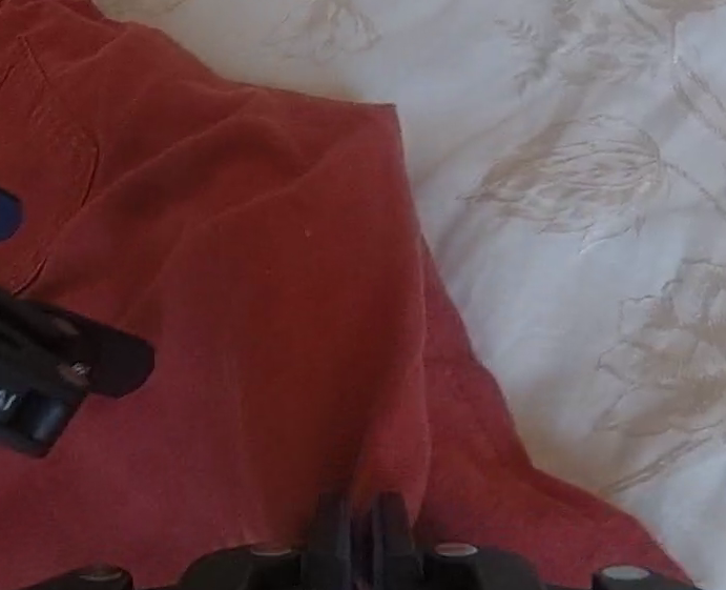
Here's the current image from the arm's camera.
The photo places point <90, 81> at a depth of 29 centimeters.
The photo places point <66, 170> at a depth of 28 centimeters.
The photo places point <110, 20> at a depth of 33 centimeters.
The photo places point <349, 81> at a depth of 29 centimeters.
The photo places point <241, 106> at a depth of 26 centimeters.
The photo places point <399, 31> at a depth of 30 centimeters.
